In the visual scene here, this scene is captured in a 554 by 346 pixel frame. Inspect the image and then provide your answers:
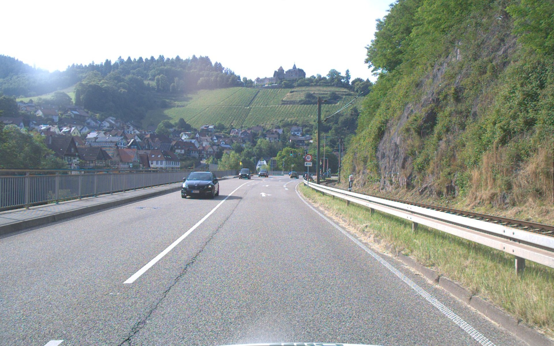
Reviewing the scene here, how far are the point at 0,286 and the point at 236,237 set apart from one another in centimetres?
549

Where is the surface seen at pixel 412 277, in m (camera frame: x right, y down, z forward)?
(1.93, 1.51, 6.88)

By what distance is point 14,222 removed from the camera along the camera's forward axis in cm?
1195

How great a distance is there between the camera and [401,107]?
42106mm

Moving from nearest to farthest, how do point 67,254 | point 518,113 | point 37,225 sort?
point 67,254 < point 37,225 < point 518,113

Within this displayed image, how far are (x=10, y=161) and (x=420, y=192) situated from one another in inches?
1998

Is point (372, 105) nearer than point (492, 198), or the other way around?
point (492, 198)

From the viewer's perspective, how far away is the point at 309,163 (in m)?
36.8

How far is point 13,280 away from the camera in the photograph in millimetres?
6503

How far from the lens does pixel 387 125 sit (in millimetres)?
42255

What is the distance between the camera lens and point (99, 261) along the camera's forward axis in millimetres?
8028

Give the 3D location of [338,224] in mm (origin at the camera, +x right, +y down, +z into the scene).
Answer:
(1700, 1543, 13950)

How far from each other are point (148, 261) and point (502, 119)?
2032 centimetres

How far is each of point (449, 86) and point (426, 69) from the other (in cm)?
892

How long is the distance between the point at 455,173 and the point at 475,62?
264 inches

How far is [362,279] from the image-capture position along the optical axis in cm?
676

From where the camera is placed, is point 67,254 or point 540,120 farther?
point 540,120

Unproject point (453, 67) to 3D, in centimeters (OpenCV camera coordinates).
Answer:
(1186, -675, 3219)

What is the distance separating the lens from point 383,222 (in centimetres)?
1174

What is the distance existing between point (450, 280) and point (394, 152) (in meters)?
34.8

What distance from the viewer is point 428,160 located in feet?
105

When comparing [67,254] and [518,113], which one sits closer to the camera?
[67,254]

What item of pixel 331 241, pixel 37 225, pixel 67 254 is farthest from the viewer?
pixel 37 225
